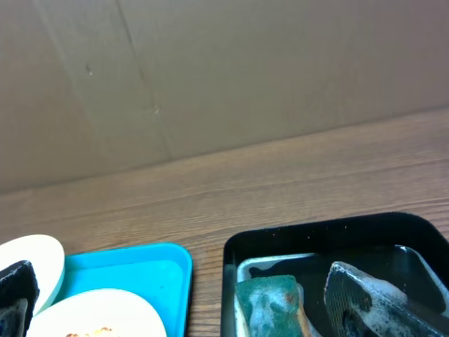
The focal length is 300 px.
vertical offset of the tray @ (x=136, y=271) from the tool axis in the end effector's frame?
down 20.6 centimeters
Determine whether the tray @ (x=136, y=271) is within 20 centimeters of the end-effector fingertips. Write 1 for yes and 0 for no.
0
